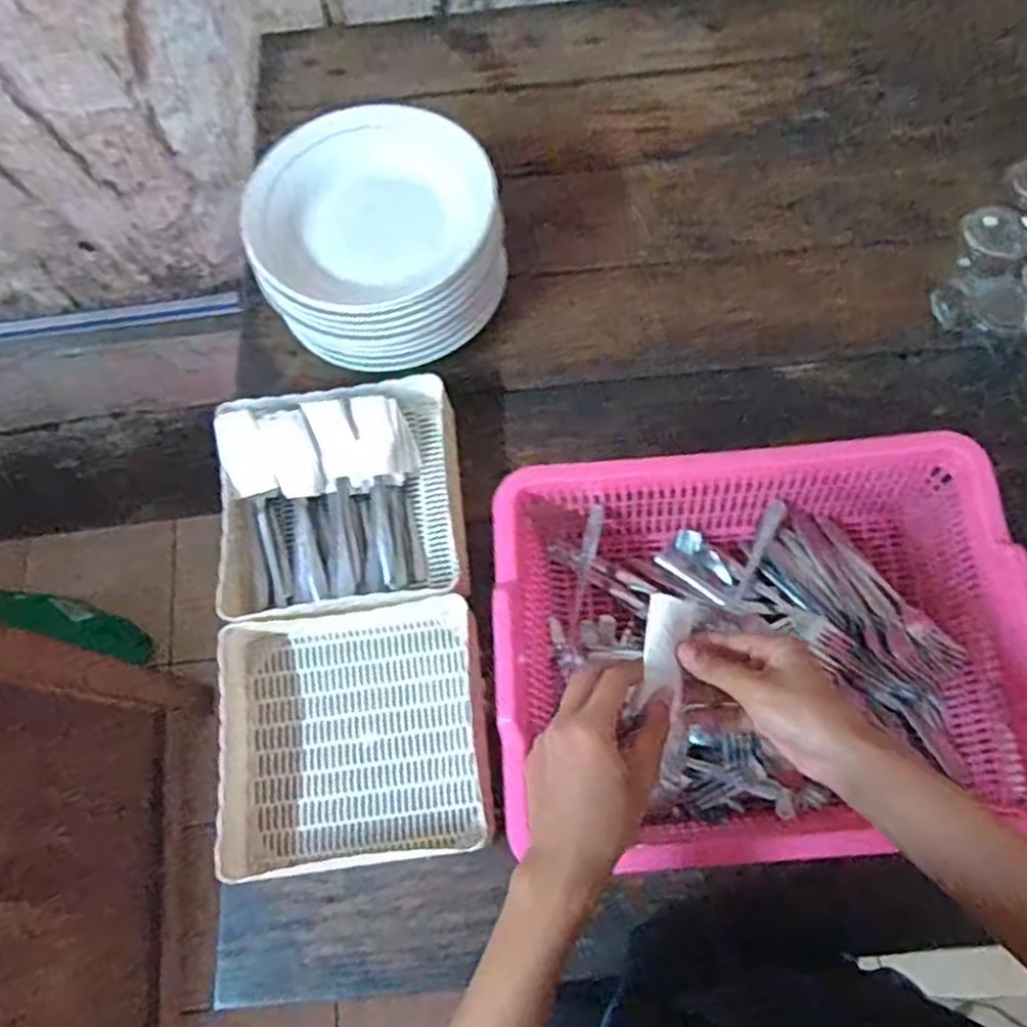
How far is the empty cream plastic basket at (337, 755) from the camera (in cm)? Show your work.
Endpoints: (353, 611), (353, 867)
Real span ≈ 21.7 cm
Span in pixels = 867 − 611 = 256 px
Focal length ≈ 760 px
Depth = focal length × real span / span in pixels = 760 × 21.7 / 256 = 64.4 cm
